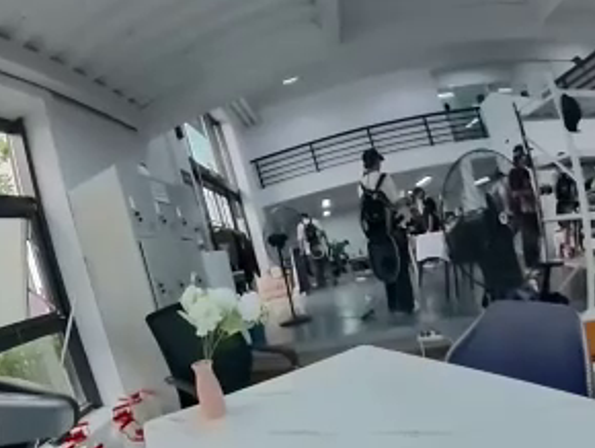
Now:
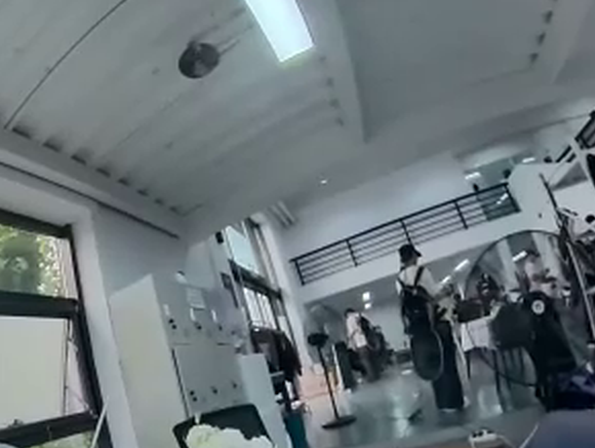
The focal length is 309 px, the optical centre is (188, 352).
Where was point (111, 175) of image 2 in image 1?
[67, 64]
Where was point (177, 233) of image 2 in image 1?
[136, 126]
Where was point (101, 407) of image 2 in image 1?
[68, 307]
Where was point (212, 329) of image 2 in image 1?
[176, 224]
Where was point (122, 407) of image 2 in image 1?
[89, 305]
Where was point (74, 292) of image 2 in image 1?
[31, 190]
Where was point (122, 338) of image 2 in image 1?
[86, 234]
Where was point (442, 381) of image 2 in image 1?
[395, 285]
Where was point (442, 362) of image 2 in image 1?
[397, 266]
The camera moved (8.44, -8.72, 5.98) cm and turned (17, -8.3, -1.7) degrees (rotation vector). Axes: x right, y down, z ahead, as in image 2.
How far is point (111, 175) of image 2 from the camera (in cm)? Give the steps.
In image 1: (67, 64)
Lens distortion: too large to triangulate
Depth ≈ 228.3 cm
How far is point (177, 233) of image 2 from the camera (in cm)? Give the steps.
In image 1: (136, 126)
Lens distortion: too large to triangulate
Depth ≈ 305.3 cm
